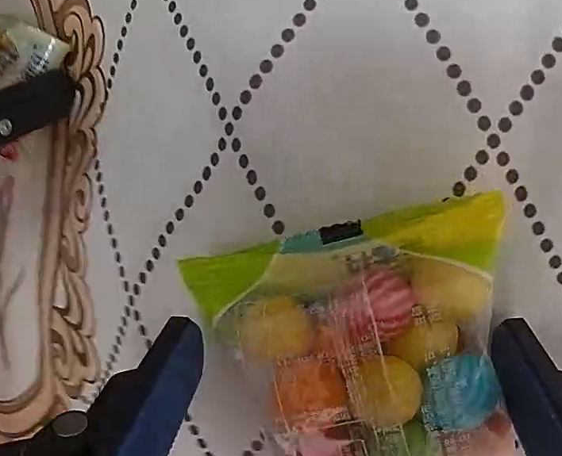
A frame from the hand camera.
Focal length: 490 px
Prompt: By what amount is pixel (180, 154) deeper than the candy bag at (373, 373), in centimeters?
Response: Pixel (180, 154) is 2.8 centimeters farther back.

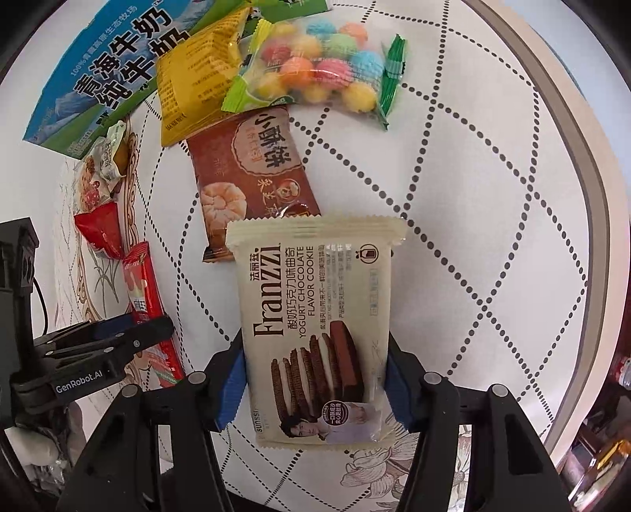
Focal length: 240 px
Prompt: By what amount is the red packet at (144, 291) deeper than the yellow bag at (196, 83), in centimeters?
Response: The red packet at (144, 291) is 5.3 centimeters farther back.

